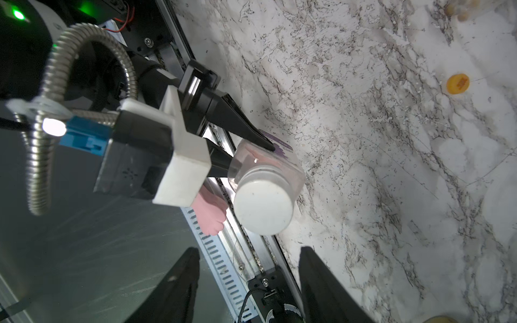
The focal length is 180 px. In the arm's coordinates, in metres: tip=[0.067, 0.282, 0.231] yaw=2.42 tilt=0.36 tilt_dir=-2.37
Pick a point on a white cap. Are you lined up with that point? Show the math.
White cap: pixel (262, 202)
Where the gripper would land: (251, 227)
Offset right in the image ~ 0.008 m
Offset up in the image ~ 0.019 m
Image right, in the arm's axes = (cos(yaw), sin(yaw)) = (cos(2.42), sin(2.42)) = (-0.751, 0.661)
Image up, in the arm's axes = (-sin(yaw), cos(yaw)) = (-0.661, -0.751)
Move = offset right * image right + offset up * image up = 0.008 * (-0.751, 0.661) + 0.019 * (-0.661, -0.751) = (-0.019, -0.009) m
Target = tip + move = (0.067, 0.282) + (-0.019, -0.009) = (0.048, 0.273) m
Length of the move = sqrt((-0.019)**2 + (-0.009)**2) = 0.021 m
Lined up (within 0.02 m)? 0.021 >= 0.02, so no
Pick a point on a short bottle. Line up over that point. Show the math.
Short bottle: pixel (266, 175)
Where the gripper would land: (251, 227)
Offset right in the image ~ 0.010 m
Offset up in the image ~ 0.035 m
Image right, in the arm's axes = (cos(yaw), sin(yaw)) = (cos(2.42), sin(2.42)) = (-0.751, 0.661)
Image up, in the arm's axes = (-sin(yaw), cos(yaw)) = (-0.661, -0.751)
Move = offset right * image right + offset up * image up = 0.010 * (-0.751, 0.661) + 0.035 * (-0.661, -0.751) = (-0.031, -0.020) m
Target = tip + move = (0.067, 0.282) + (-0.031, -0.020) = (0.036, 0.262) m
Length of the move = sqrt((-0.031)**2 + (-0.020)**2) = 0.037 m
Already lined up (within 0.02 m)? 0.037 >= 0.02, so no
